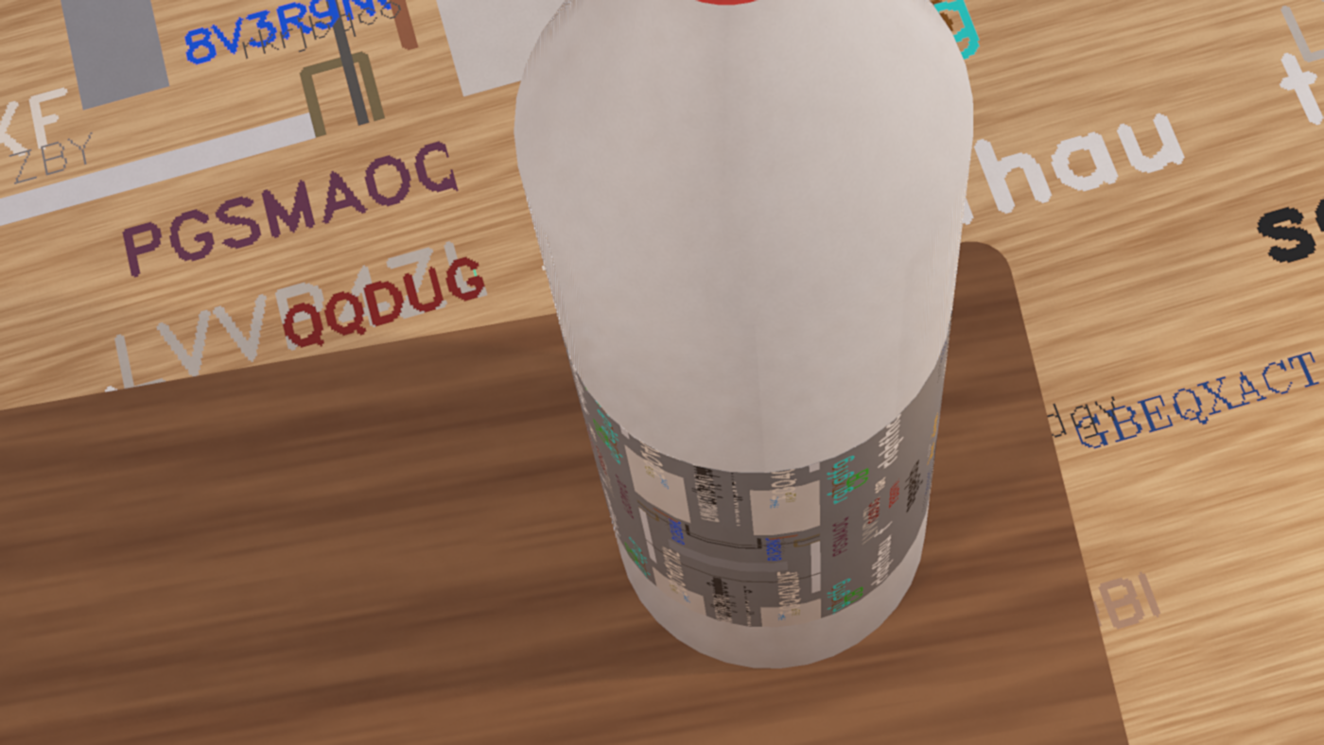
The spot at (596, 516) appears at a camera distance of 65.0 cm.
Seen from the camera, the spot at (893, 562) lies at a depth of 58.8 cm.
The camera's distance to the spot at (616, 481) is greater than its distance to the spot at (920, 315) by 9.1 cm.
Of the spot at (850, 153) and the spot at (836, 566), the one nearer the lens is the spot at (850, 153).
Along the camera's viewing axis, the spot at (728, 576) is 55.6 cm out.
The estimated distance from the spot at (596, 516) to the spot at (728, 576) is 10.1 cm.
